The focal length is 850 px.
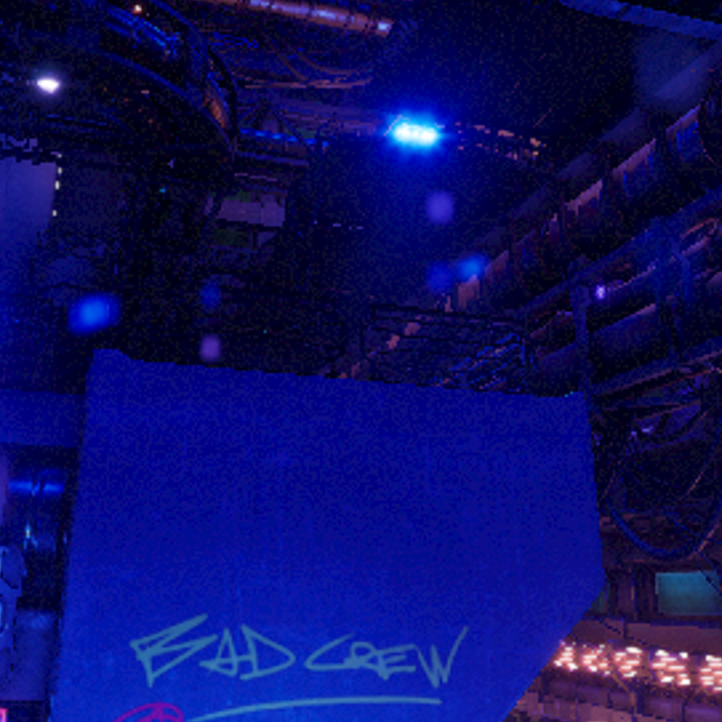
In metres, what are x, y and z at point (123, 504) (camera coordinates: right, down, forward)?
(-2.97, 1.75, 10.63)

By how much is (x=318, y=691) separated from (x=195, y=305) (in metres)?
31.8

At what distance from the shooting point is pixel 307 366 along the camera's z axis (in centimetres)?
3241

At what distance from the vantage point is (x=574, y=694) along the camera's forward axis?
2848 cm

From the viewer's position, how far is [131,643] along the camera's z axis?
33.8ft

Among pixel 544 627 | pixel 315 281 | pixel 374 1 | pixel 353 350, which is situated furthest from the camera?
pixel 374 1

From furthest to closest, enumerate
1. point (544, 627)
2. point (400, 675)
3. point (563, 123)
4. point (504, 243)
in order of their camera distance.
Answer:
point (504, 243) → point (563, 123) → point (544, 627) → point (400, 675)

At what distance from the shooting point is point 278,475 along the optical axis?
11.4m

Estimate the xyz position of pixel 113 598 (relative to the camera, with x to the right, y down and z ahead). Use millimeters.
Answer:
(-2999, 2801, 10350)

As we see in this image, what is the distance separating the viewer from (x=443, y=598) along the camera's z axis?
11.7 m

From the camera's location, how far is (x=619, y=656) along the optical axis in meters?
25.2

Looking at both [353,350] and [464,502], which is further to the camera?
[353,350]

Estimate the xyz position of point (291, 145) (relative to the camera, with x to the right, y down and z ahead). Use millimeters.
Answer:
(-2291, -7080, 27057)

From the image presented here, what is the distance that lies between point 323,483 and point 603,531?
16.7 meters

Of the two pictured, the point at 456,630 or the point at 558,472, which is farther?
the point at 558,472

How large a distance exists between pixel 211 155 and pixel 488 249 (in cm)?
798

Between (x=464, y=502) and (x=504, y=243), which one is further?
(x=504, y=243)

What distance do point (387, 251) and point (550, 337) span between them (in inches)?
208

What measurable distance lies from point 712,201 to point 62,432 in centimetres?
976

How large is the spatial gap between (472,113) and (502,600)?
861cm

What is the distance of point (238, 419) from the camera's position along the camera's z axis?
448 inches

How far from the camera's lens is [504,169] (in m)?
17.5

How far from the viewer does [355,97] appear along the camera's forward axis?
2160 inches
